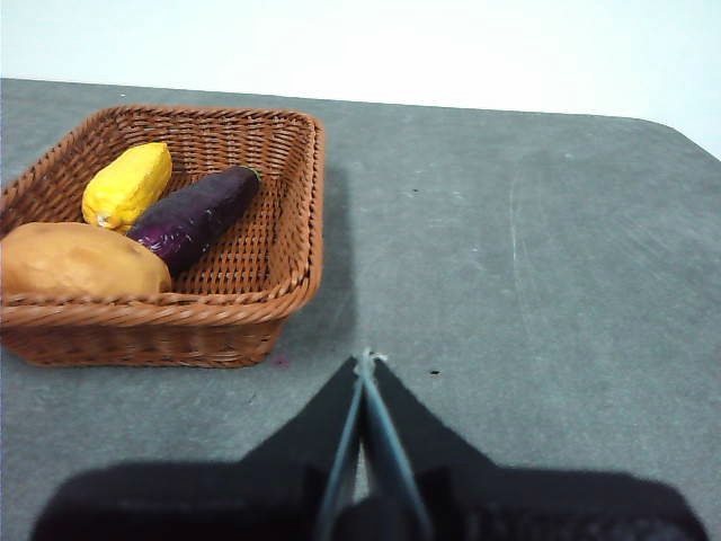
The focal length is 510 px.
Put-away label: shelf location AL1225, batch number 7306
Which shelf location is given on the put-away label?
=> The shelf location on the label is AL1225.
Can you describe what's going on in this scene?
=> A brown wicker basket sits on the left side of a gray tabletop, holding a purple eggplant, a yellow item and a rounded tan item. The rest of the table is mostly bare, and dark gripper fingers reach in from the bottom of the view.
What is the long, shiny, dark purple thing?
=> An eggplant.
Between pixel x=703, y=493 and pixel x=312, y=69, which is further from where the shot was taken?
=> pixel x=312, y=69
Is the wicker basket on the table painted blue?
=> No, the wicker basket is brown.
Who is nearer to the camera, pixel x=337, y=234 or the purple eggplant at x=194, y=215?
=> purple eggplant at x=194, y=215
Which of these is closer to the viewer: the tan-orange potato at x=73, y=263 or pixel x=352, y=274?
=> tan-orange potato at x=73, y=263
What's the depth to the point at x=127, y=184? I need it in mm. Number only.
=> 348
